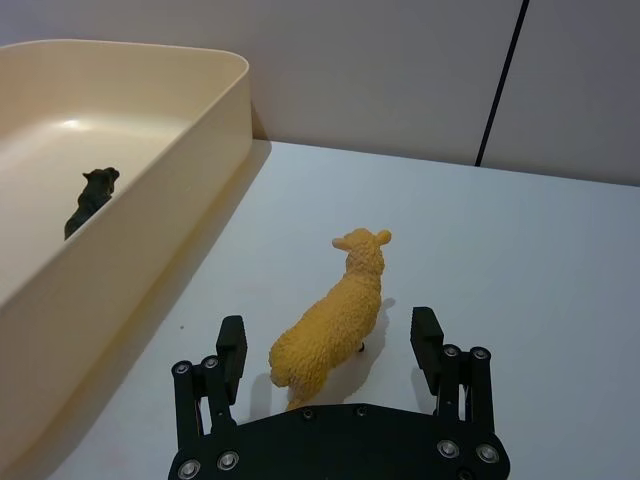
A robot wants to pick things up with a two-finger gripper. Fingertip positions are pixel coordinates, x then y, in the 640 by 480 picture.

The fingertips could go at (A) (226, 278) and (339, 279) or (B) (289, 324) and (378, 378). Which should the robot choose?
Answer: B

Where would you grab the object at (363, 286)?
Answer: [[297, 305], [390, 345]]

